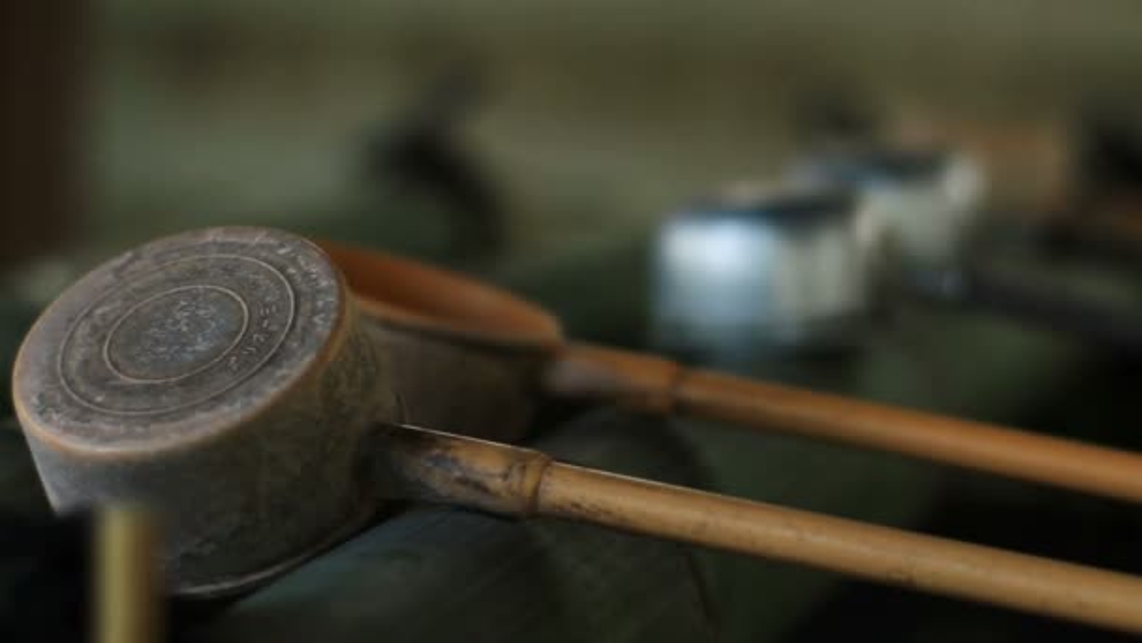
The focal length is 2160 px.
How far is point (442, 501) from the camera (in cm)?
56.6
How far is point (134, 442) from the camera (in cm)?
51.8
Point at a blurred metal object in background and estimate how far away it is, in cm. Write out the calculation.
Location: (759, 273)
Edge pixels: (654, 297), (861, 250)
Size in pixels = sqrt((861 - 654)^2 + (297 - 250)^2) = 212 px
Real size: about 8.0 cm
Depth = focal length * real size / size in pixels = 2160 * 8.0 / 212 = 81.5 cm
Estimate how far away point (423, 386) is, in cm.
63.5
